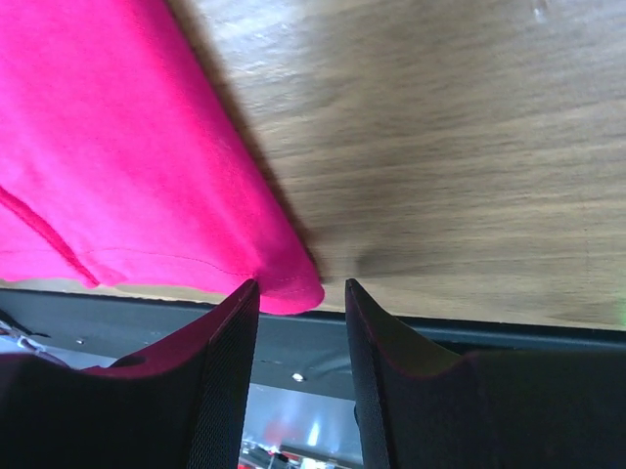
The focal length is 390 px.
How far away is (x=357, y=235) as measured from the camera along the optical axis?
0.13m

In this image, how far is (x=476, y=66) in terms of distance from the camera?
77 millimetres

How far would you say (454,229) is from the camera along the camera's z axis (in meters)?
0.12

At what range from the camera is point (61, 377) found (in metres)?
0.04

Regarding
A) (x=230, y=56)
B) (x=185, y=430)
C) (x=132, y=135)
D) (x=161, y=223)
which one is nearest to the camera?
(x=185, y=430)

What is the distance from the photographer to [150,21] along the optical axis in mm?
86

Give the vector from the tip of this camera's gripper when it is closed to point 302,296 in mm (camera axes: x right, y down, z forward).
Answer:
(1, 6, 13)

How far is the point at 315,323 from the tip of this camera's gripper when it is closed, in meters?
0.06

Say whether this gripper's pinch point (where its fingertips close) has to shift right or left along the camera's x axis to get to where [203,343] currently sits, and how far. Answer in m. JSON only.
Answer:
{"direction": "left", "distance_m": 0.019}

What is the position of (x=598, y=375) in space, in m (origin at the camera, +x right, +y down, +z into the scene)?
(0.024, 0.012, 0.033)

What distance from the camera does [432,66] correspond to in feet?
0.26

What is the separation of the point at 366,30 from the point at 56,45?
8.0 centimetres

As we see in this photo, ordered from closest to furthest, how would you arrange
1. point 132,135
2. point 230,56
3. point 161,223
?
point 230,56 < point 132,135 < point 161,223

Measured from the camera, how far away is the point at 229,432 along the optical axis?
0.320 feet

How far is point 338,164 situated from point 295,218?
32mm

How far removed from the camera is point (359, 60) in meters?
0.08

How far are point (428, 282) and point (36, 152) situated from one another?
0.15m

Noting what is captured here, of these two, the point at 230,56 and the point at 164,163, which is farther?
the point at 164,163

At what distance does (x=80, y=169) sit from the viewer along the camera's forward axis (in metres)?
0.14

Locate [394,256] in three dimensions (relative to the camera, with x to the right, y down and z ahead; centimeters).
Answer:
(2.8, 0.7, 13.6)

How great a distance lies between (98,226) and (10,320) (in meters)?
0.33

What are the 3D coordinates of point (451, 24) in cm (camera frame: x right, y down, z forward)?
(2.6, -4.0, 7.3)

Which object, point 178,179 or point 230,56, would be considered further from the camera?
point 178,179

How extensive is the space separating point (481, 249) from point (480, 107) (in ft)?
0.17

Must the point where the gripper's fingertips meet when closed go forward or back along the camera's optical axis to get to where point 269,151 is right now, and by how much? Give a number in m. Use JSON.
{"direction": "back", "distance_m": 0.037}

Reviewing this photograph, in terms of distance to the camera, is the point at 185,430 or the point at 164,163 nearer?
the point at 185,430
